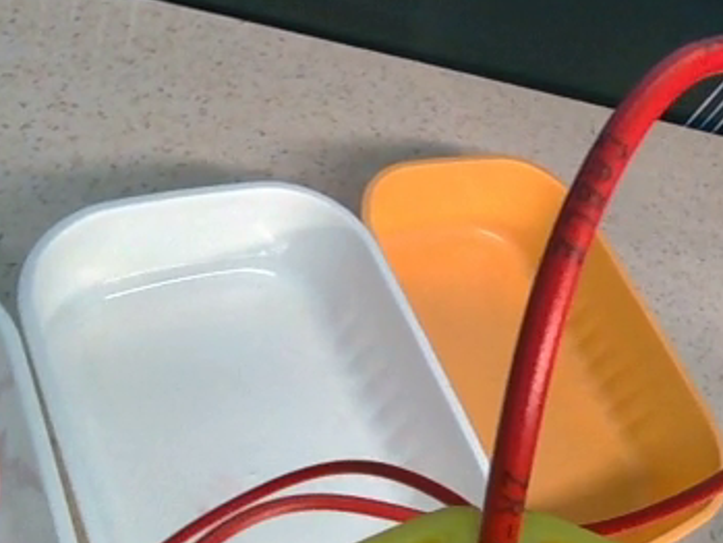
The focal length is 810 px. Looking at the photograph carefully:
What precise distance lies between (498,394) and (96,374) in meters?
0.218

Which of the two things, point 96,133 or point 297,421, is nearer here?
point 297,421

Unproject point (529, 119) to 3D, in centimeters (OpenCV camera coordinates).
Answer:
(13.7, -12.4, 64.4)

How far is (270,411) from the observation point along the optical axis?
41.3 cm

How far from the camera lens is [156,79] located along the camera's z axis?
517 mm

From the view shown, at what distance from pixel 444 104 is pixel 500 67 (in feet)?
0.257

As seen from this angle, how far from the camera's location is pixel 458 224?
0.523 metres

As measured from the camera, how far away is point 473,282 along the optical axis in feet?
1.685

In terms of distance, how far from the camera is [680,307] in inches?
22.96

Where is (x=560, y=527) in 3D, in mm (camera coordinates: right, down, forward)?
(21, 27, 82)

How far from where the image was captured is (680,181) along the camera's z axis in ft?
2.226

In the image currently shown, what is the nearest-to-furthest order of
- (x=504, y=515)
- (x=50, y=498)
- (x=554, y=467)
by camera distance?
(x=504, y=515), (x=50, y=498), (x=554, y=467)

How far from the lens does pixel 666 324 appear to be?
0.568m

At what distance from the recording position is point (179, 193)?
0.390 m

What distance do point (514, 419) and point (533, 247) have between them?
1.565 ft

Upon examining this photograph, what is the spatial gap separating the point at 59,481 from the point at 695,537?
362mm

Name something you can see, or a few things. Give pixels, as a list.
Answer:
- red cable [531,357]
